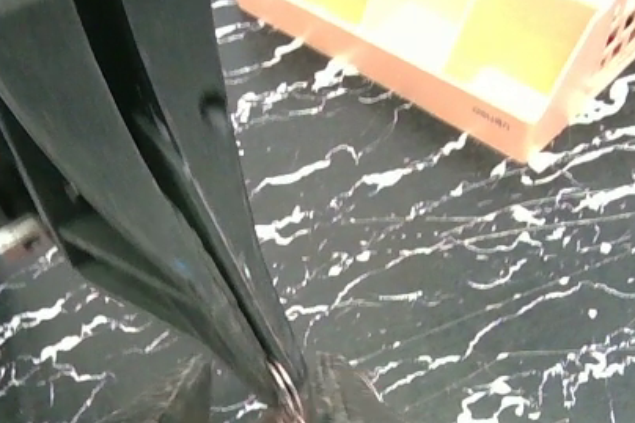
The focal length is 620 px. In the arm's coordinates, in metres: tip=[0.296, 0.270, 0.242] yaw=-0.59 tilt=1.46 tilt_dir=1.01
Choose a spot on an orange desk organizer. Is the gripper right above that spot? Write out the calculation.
Orange desk organizer: pixel (499, 35)
Going straight down, the gripper lands at: (280, 407)
Error right in the picture ≈ 0.133 m
Error up in the picture ≈ 0.328 m
Picture right, in the arm's axes = (cos(yaw), sin(yaw)) = (cos(-0.59), sin(-0.59)) = (0.831, -0.556)
Picture up, in the arm's axes = (-sin(yaw), cos(yaw)) = (0.556, 0.831)
Move = error right * picture right + error up * picture up = 0.133 * (0.831, -0.556) + 0.328 * (0.556, 0.831) = (0.293, 0.199) m
Goal = tip + move = (0.296, 0.270) + (0.293, 0.199) = (0.589, 0.469) m
Distance to move = sqrt(0.293^2 + 0.199^2) = 0.354 m
Lined up (within 0.02 m)? 0.354 >= 0.02, so no
